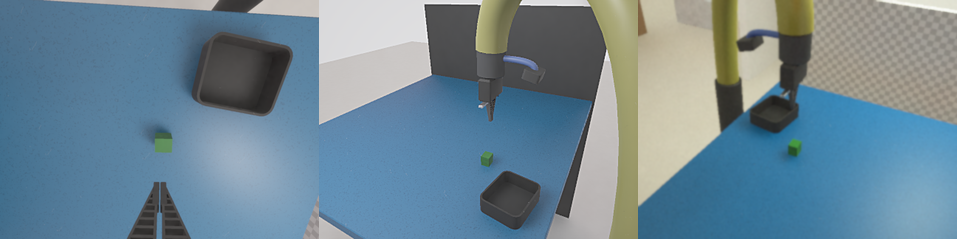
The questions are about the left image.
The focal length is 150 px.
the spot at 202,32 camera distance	24 centimetres
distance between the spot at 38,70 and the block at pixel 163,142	24 centimetres
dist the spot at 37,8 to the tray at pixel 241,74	33 centimetres
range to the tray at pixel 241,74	25 centimetres
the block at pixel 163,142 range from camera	25 centimetres
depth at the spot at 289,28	24 centimetres
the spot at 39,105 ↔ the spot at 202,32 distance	30 centimetres
